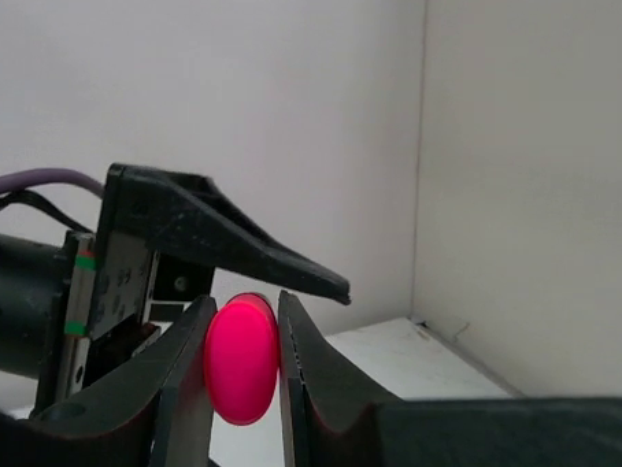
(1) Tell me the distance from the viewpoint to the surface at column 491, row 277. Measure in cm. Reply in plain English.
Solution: The camera is 73.9 centimeters from the surface at column 491, row 277.
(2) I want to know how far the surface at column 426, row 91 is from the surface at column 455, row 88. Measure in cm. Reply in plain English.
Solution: Somewhere around 6.1 centimeters.
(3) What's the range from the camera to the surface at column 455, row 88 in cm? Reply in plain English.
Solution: That's 75.1 centimeters.
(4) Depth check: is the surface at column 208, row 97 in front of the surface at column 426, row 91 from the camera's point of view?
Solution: yes
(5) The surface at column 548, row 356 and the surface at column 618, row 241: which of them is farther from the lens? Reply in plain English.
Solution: My answer is the surface at column 548, row 356.
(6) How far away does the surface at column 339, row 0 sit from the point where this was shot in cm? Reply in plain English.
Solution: I'd say 71.3 centimeters.
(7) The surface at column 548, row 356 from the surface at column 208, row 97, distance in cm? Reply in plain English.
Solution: Around 51.9 centimeters.
